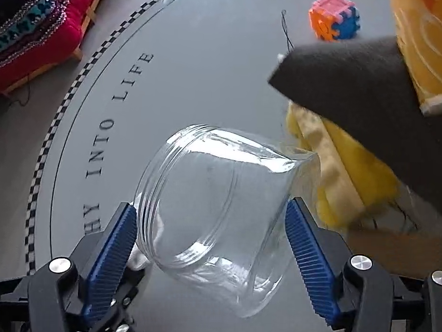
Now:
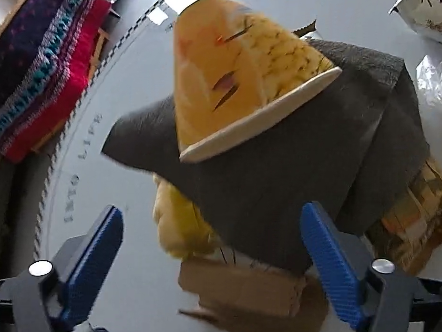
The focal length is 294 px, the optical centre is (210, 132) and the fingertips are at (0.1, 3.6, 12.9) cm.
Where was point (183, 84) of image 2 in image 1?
[430, 36]
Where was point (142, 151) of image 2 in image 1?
[345, 93]
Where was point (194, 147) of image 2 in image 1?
out of view
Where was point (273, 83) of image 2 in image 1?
out of view
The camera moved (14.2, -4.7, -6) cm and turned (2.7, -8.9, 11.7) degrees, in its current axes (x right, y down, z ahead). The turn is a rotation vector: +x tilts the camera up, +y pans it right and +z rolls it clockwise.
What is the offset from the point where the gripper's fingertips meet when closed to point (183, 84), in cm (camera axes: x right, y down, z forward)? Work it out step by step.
In image 1: (430, 36)
Lens distortion: too large to triangulate
Depth: about 16.5 cm
Right of the camera = (x - centre x) * depth / focal length = (183 - 210) * 16.5 / 294 = -1.5 cm
Down from the camera = (y - centre y) * depth / focal length = (84 - 132) * 16.5 / 294 = -2.7 cm
Offset = (right, down, depth) - fingertips = (-1.5, -2.7, 16.5) - (0.1, 3.6, 12.9) = (-1.6, -6.3, 3.6) cm
Would closing now pinch that exact spot? no
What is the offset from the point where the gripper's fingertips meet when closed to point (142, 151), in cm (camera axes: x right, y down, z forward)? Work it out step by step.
In image 1: (345, 93)
Lens distortion: large, but it has little effect on this depth
With the camera's turn undone = (345, 93) rotated by (-2.7, 8.9, -11.7) degrees = (393, 71)
Shift in x = 393 - 142 = 251 px
Pixels from centre = 393 - 210 = 183 px
Depth = (focal length * move right - pixels from centre * move ahead) / shift = (294 * 14.2 - 183 * (-6)) / 251 = (4174.8 - (-1098)) / 251 = 5272.8 / 251 = 21.0 cm
Right of the camera: about -5.0 cm
Down from the camera: about 1.3 cm
Offset = (right, down, depth) - fingertips = (-5.0, 1.3, 21.0) - (0.1, 3.6, 12.9) = (-5.1, -2.3, 8.1) cm
Would closing now pinch that exact spot? no
